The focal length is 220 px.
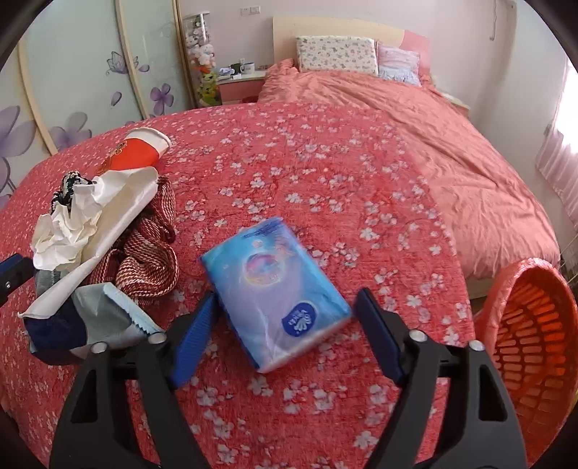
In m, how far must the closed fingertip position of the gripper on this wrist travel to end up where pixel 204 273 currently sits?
0.056

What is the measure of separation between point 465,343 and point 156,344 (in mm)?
167

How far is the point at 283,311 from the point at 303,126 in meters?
0.226

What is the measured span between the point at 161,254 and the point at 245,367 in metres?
0.077

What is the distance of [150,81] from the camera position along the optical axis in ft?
3.719

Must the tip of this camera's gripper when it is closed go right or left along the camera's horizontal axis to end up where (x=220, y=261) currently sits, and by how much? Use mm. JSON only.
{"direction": "left", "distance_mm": 37}

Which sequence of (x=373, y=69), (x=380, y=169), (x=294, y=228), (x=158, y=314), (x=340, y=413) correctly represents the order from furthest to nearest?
1. (x=373, y=69)
2. (x=380, y=169)
3. (x=294, y=228)
4. (x=158, y=314)
5. (x=340, y=413)

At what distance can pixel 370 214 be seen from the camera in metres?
0.160

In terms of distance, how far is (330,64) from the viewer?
1.350 m

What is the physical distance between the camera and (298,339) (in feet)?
0.301

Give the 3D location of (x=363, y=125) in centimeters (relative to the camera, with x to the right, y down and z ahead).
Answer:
(9.9, -14.5, 25.6)

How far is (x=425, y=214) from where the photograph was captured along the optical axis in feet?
0.525

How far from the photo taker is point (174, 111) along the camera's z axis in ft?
5.166

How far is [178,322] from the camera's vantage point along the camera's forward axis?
0.081 meters

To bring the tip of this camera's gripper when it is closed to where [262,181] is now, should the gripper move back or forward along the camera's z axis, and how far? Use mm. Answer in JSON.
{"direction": "forward", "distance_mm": 55}

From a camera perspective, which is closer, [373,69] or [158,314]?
[158,314]

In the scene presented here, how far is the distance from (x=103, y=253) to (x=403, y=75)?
2.129m

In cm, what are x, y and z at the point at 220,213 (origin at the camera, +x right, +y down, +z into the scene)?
(-5.1, -1.7, 16.4)

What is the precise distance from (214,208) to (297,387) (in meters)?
0.138

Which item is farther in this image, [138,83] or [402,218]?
[138,83]

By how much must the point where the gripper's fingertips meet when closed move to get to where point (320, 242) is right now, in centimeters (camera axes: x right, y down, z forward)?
(2.0, -3.2, 1.6)

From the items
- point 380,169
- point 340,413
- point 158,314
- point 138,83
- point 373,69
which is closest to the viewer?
point 340,413

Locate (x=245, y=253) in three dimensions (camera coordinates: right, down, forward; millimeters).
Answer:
(-23, 9, 116)

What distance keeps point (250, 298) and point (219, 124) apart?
0.254 m

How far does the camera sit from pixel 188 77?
1.620 m

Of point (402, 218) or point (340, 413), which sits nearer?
point (340, 413)

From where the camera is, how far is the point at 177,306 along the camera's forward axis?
119 millimetres
